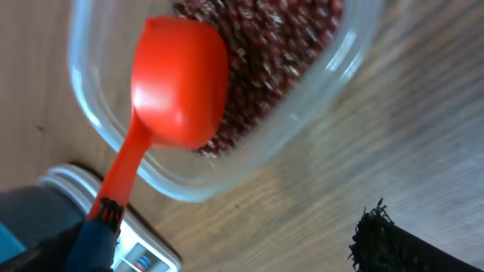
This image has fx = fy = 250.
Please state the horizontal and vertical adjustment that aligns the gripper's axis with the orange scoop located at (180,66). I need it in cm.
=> Left 2.8 cm, up 5.3 cm.
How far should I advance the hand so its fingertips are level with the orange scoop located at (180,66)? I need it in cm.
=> 4.4 cm.
